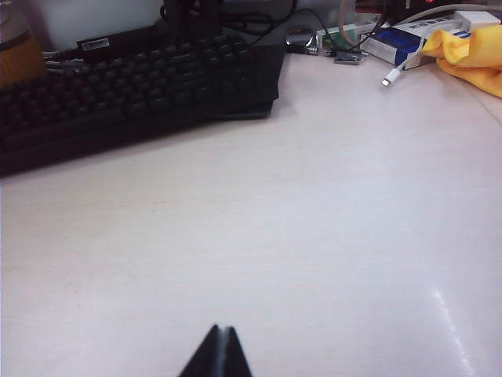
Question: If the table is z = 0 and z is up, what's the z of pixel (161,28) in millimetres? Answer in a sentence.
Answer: Pixel (161,28) is 57 mm above the table.

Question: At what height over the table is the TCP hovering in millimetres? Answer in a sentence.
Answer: The fingertips are 113 mm off the table.

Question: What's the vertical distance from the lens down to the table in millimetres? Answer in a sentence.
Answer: The lens's height over the table is 203 mm.

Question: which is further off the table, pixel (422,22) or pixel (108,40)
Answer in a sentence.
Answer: Of pixel (422,22) and pixel (108,40), pixel (108,40) is higher.

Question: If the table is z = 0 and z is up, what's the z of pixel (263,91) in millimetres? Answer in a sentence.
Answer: Measured up from the table, pixel (263,91) is at 30 mm.

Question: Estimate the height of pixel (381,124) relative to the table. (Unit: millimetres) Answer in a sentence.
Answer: Measured up from the table, pixel (381,124) is at 0 mm.

